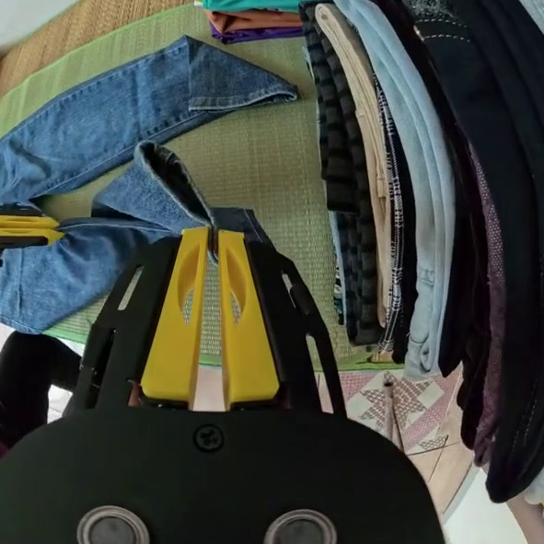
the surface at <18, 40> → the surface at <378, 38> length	132.9 cm
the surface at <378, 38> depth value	15.8 cm
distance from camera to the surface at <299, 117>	39.3 cm
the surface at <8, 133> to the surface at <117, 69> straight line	45.5 cm
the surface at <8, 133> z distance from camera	42.7 cm
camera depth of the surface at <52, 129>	42.3 cm
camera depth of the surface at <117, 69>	40.4 cm
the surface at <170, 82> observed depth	38.9 cm
